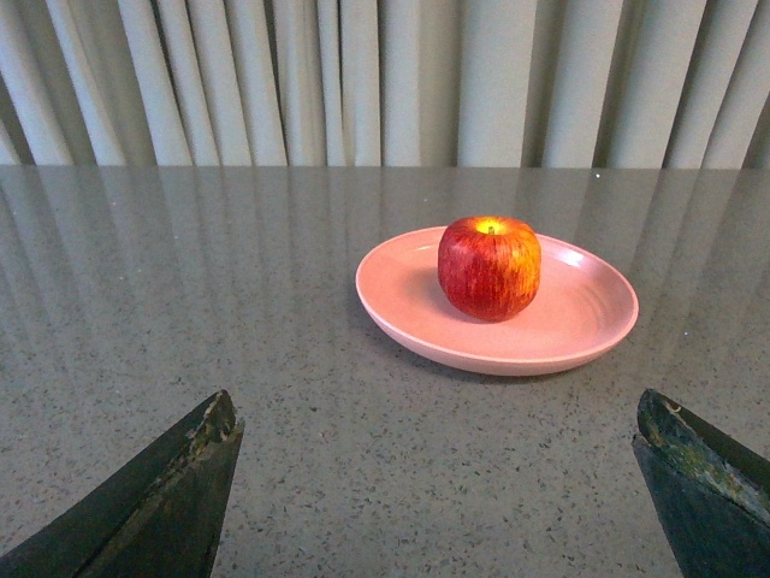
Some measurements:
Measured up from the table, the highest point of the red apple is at 6.8 cm.
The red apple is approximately 6.6 cm in width.
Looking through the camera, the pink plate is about 34.2 cm away.
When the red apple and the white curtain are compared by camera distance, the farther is the white curtain.
